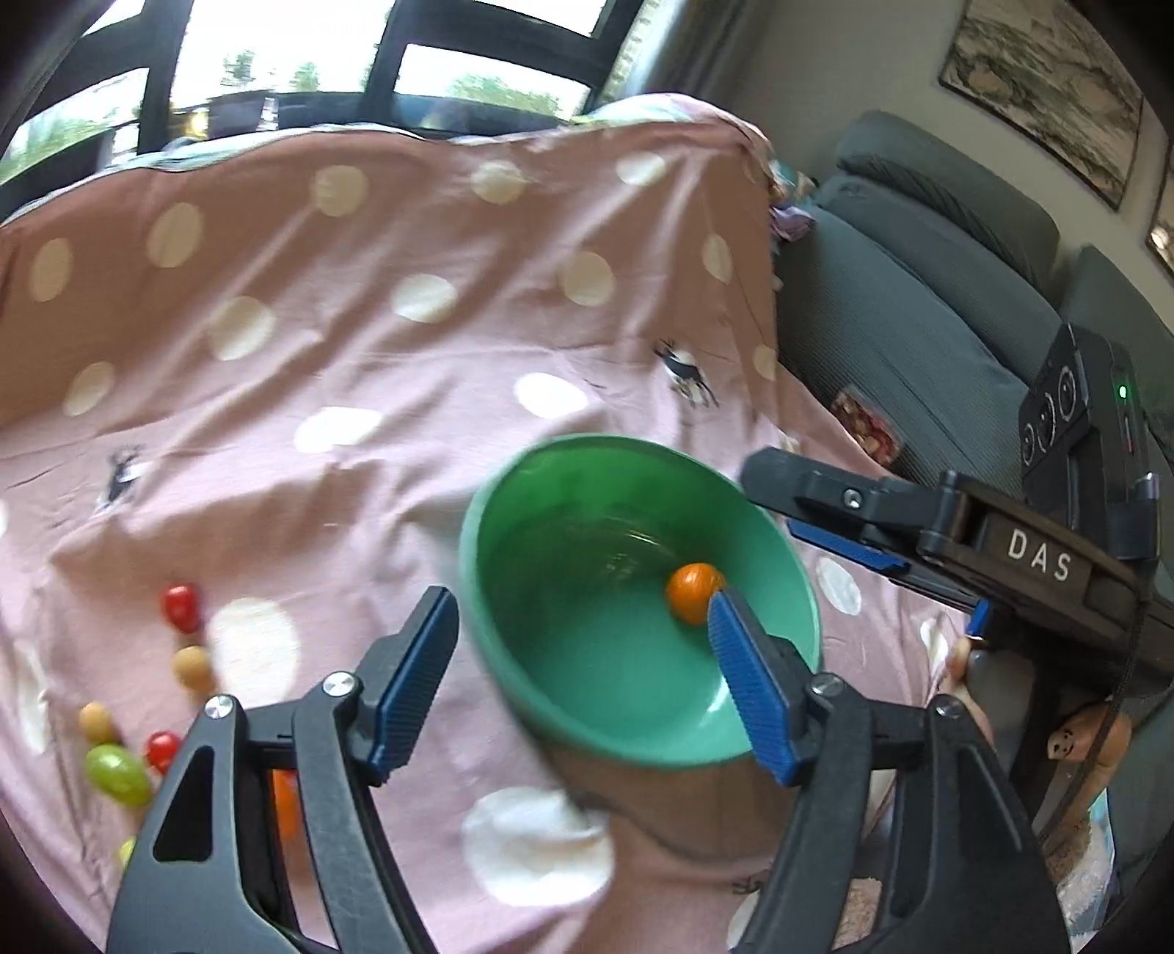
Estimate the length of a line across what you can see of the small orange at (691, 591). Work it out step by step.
Real span ≈ 4.2 cm
Opposite edges: (678, 620), (705, 563)
Span in pixels = sqrt((705 - 678)^2 + (620 - 563)^2) = 63 px
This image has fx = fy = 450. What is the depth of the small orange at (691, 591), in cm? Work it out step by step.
Depth = focal length * real span / span in pixels = 450 * 4.2 / 63 = 30.0 cm
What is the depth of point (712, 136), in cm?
49.3
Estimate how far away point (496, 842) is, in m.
0.156
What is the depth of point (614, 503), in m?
0.321
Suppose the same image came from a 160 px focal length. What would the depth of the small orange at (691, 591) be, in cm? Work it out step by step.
Depth = focal length * real span / span in pixels = 160 * 4.2 / 63 = 10.7 cm
